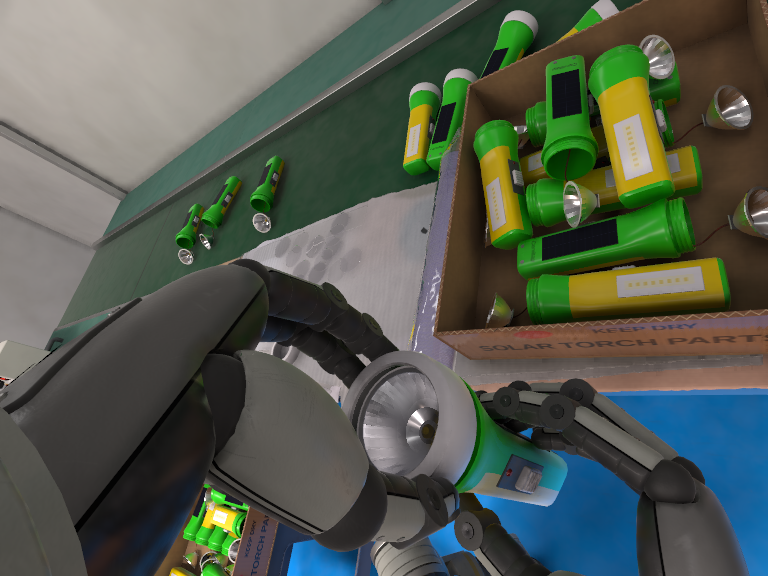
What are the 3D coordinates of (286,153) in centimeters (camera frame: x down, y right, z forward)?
(-32.3, -23.4, 99.9)

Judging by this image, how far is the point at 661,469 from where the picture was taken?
130 millimetres

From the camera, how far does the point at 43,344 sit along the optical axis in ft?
7.720

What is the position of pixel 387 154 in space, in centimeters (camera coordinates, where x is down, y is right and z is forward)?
(-23.2, 0.6, 72.2)

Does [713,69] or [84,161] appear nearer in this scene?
[713,69]

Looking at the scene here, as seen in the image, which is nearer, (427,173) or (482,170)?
(482,170)

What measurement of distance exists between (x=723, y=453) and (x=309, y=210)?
976 millimetres

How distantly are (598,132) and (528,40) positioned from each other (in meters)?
0.260

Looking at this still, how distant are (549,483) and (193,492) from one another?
0.686 feet

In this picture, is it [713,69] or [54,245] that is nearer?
[713,69]

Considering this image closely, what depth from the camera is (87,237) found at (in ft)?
8.211

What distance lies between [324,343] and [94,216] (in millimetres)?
2634

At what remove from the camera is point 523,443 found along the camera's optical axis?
18.8 cm

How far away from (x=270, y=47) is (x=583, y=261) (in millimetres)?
1179

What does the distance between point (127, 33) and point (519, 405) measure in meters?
1.554

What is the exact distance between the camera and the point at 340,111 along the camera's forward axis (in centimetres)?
91.2

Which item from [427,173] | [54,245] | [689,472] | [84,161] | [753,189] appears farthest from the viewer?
[54,245]

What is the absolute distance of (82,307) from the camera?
1.591m

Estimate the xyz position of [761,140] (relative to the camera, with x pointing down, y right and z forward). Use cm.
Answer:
(-12.4, 31.9, 35.1)

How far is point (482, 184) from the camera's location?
0.511m

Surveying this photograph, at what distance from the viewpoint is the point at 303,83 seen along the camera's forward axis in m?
1.125

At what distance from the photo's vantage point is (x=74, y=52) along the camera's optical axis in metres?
1.314

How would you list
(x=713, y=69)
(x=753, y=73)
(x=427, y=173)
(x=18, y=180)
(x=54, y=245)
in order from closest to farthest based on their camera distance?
(x=753, y=73)
(x=713, y=69)
(x=427, y=173)
(x=18, y=180)
(x=54, y=245)
